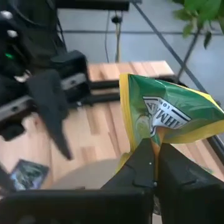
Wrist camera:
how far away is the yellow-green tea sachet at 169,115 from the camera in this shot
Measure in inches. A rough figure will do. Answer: 4 in
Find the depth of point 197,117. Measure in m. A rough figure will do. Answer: 0.09 m
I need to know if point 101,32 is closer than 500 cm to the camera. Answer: Yes
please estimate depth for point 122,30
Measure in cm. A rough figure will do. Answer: 275 cm
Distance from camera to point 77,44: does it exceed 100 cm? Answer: Yes
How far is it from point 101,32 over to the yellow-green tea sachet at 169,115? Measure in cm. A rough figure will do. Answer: 274 cm
